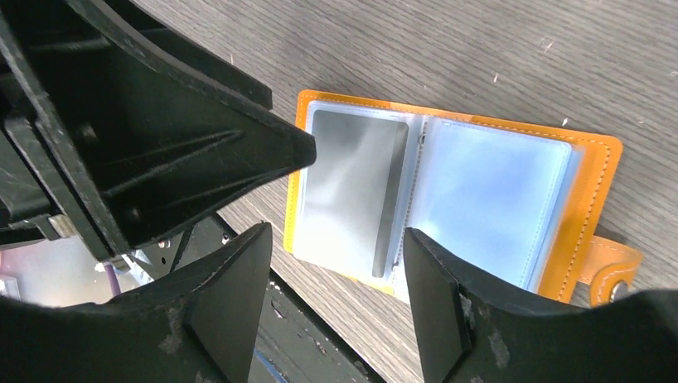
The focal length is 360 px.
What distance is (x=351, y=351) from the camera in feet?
0.749

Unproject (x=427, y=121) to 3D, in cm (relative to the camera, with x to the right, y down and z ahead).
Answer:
(4.3, -3.4, 17.5)

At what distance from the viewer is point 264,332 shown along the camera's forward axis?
0.876 feet

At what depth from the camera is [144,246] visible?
0.118 m

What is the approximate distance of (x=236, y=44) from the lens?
0.791ft

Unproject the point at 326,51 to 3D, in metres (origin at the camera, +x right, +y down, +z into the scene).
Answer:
(-0.007, -0.080, 0.206)

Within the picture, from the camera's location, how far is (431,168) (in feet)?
0.562

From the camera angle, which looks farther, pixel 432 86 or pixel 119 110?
pixel 432 86

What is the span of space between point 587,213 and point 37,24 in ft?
0.620

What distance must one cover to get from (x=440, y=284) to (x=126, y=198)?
0.100 meters

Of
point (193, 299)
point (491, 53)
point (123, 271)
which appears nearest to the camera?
point (193, 299)

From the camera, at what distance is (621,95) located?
13.9 cm

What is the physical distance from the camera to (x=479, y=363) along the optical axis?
68mm

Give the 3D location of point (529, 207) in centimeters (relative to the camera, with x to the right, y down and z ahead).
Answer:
(8.0, 0.7, 15.0)

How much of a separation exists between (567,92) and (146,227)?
171 mm

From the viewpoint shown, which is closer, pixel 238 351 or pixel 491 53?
pixel 238 351

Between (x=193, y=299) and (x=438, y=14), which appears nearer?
(x=193, y=299)

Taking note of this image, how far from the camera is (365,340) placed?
22.0 cm

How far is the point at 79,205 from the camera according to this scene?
102 mm

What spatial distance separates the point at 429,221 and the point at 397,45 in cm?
9.1

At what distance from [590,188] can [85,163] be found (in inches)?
6.92

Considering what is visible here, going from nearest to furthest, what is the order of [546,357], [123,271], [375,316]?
[546,357] < [375,316] < [123,271]

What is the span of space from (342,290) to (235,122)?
0.136 meters
